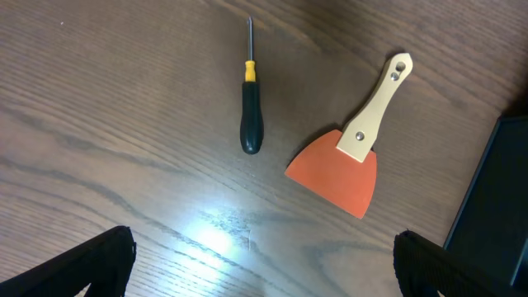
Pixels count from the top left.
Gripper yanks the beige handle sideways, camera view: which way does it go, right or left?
Left

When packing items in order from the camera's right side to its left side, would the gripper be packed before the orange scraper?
No

